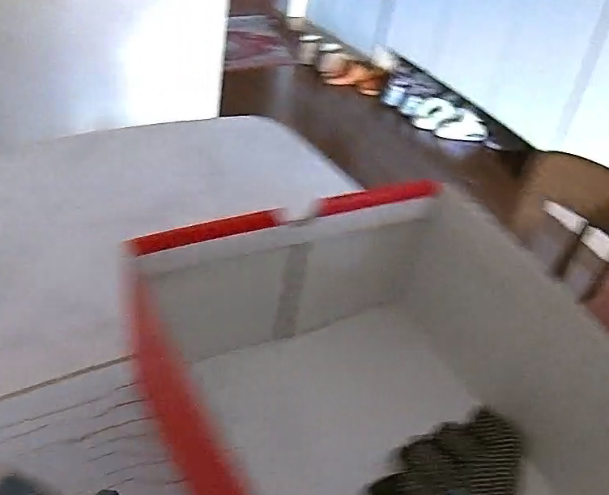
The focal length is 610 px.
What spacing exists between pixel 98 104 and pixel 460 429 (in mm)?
1155

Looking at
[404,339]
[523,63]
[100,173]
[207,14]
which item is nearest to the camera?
[404,339]

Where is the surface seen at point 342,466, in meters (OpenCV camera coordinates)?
(0.022, 0.122, 0.326)

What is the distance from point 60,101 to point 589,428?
1.21 m

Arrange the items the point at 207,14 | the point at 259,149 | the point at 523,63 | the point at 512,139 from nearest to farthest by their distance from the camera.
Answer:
the point at 259,149 < the point at 207,14 < the point at 523,63 < the point at 512,139

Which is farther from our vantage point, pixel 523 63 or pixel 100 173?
pixel 523 63

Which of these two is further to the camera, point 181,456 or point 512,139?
point 512,139

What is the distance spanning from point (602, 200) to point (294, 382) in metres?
0.49

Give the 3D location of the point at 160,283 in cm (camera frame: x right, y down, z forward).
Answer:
(-7.6, 1.8, 31.9)

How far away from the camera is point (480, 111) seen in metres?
2.30

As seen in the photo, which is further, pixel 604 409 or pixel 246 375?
pixel 246 375

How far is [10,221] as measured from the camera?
452mm

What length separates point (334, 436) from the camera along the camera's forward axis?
341mm

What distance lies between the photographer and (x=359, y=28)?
270.1cm

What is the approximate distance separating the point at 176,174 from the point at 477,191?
1739 millimetres

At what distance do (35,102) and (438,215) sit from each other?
1.06m

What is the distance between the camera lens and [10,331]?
0.37 meters

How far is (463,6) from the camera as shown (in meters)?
2.15

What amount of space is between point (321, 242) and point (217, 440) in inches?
6.70

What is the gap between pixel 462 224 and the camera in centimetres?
36.8

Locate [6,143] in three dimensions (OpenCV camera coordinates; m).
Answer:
(-0.632, -0.245, 1.188)

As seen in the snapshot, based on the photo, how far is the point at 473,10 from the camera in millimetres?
2116

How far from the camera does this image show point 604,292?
659 millimetres
